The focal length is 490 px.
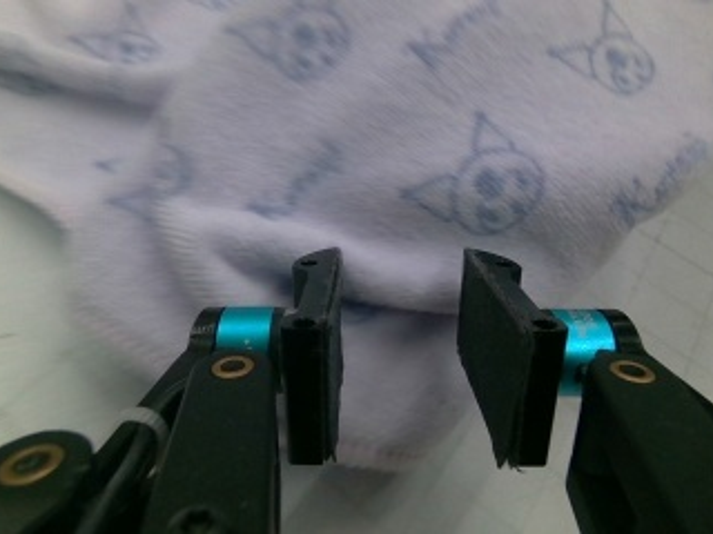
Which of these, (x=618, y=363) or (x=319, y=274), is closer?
(x=618, y=363)

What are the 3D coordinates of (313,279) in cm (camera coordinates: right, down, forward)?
(-0.8, 0.2, 9.0)

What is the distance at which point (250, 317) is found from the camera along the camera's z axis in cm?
8.3

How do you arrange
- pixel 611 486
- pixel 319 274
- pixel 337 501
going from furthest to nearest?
1. pixel 337 501
2. pixel 319 274
3. pixel 611 486

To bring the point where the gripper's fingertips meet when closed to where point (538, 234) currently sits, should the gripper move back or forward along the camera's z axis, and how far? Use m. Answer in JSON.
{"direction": "forward", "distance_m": 0.021}

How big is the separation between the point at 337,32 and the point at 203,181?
0.188 ft

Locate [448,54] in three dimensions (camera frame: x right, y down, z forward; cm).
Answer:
(2.6, -6.0, 13.6)

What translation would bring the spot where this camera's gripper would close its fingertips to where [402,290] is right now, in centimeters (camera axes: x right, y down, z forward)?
(0.2, -0.2, 0.9)

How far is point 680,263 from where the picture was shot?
173 millimetres

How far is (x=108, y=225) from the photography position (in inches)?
5.11

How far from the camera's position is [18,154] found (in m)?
0.156

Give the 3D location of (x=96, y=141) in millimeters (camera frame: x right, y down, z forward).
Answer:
(-88, -43, 163)

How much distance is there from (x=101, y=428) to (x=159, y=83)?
0.120 metres

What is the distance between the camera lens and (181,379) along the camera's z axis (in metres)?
0.074

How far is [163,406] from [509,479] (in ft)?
0.314

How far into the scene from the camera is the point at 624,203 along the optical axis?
0.130m

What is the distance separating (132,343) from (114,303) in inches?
0.46

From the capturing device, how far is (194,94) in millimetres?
139

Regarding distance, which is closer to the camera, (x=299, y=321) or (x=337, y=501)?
(x=299, y=321)

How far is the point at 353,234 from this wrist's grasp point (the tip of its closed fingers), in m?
0.027

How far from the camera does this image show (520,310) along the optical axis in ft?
0.262

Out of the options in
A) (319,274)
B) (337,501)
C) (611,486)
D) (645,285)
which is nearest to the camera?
(611,486)

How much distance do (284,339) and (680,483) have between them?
53mm

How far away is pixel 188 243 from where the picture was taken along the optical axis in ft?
0.390

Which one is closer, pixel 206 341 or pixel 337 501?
pixel 206 341

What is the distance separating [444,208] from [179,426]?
0.303ft

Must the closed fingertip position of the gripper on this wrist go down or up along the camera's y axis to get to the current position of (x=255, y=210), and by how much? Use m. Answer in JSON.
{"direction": "up", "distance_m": 0.023}
